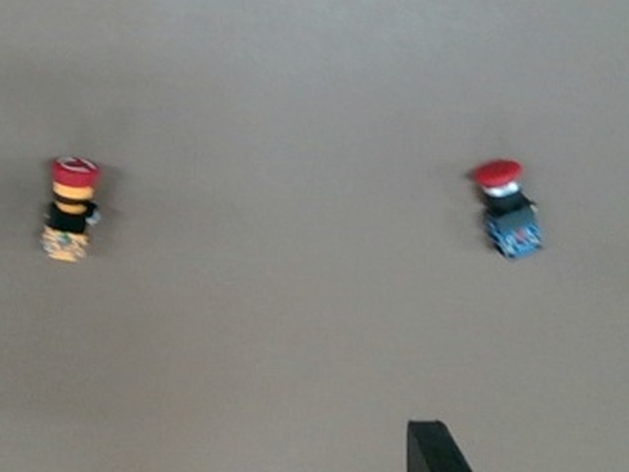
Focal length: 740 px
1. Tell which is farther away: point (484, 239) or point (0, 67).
point (484, 239)
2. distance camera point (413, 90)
60.9 centimeters
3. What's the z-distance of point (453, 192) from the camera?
64.2 centimeters
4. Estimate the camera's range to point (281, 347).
65.8 centimeters
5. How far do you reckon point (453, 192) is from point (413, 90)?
9.6 centimeters
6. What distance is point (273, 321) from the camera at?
64.9 centimeters
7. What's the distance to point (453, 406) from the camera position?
70.5 centimeters
